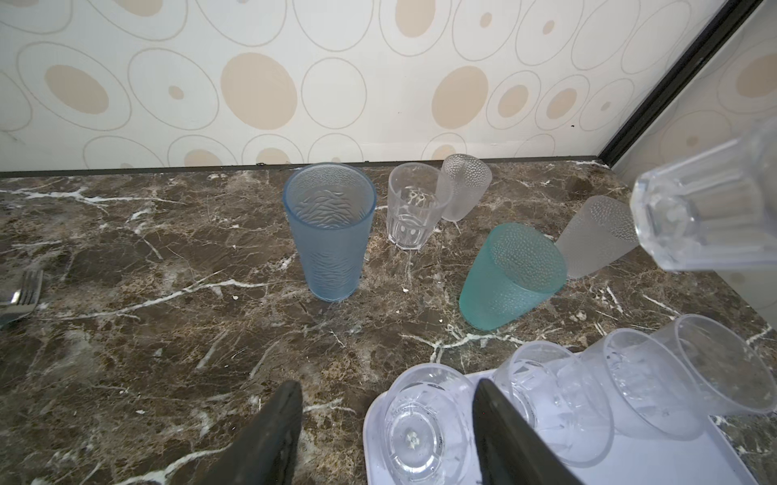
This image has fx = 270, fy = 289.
If someone looked at this image through the back of the sheet, on which side of the tall blue tumbler @ 330,196 would they see the frosted tumbler @ 516,275, left or right?
A) left B) right
A) left
If the tall blue tumbler @ 330,196 and the frosted tumbler @ 516,275 traded places, would the frosted tumbler @ 516,275 then be on the left or right of the tall blue tumbler @ 330,196 in the photo?
A) left B) right
A) left
With a gradient filter shading the lower part of the frame, which of the tall blue tumbler @ 330,196 or the frosted tumbler @ 516,275 receives heavier shading?
A) the frosted tumbler B) the tall blue tumbler
A) the frosted tumbler
